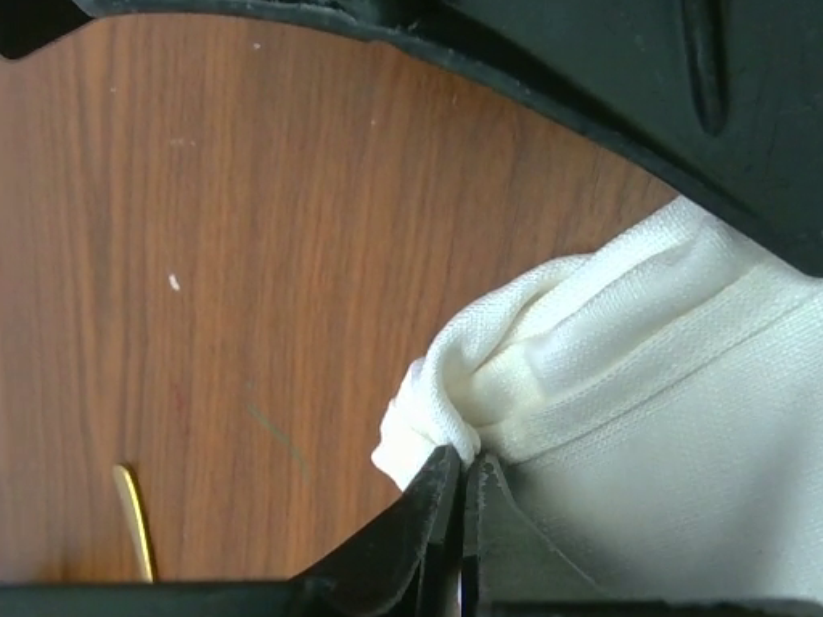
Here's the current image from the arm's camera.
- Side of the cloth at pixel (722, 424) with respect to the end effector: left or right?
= right
